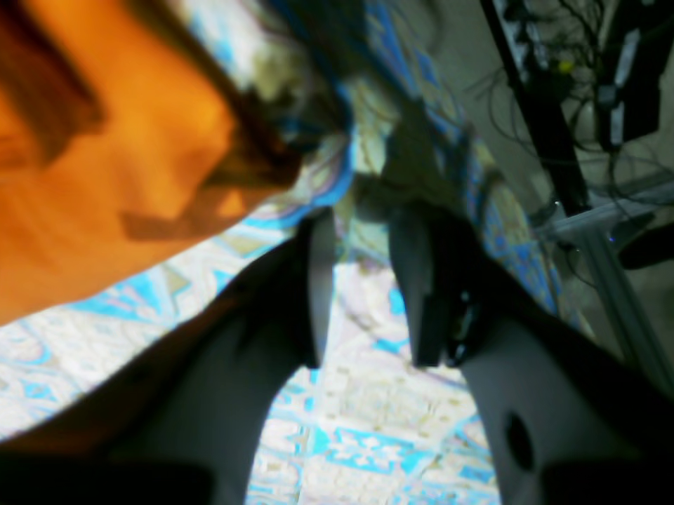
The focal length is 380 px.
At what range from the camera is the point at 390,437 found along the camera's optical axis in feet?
0.92

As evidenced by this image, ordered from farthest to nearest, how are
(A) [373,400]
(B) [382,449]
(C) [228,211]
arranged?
(B) [382,449]
(A) [373,400]
(C) [228,211]

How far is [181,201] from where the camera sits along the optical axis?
12.5 cm

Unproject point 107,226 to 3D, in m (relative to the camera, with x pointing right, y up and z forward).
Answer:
(-0.075, 0.009, 0.137)

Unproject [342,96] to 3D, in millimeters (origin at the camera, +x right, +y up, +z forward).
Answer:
(2, 50, 123)

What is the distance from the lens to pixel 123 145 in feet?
0.38

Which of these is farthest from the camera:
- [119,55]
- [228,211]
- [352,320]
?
[352,320]

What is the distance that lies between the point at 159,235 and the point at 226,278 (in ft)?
0.18

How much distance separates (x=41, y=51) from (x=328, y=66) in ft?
0.23

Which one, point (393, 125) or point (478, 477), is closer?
point (393, 125)

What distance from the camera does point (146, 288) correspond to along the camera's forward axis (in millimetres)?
207

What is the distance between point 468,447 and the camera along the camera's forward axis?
0.27 meters

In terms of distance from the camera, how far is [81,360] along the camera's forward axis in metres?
0.28

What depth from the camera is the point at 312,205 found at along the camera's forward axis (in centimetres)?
14.3

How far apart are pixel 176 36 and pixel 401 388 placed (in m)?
0.20

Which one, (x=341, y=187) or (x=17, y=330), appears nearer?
(x=341, y=187)

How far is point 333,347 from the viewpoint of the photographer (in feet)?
0.69

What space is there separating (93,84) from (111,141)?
1.6 centimetres

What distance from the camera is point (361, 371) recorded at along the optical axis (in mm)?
221

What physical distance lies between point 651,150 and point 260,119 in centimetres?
99.7

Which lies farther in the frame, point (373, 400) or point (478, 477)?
point (478, 477)

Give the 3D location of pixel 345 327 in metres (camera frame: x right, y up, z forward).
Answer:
(0.005, -0.038, 0.193)

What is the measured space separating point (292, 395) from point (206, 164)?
19.0 centimetres
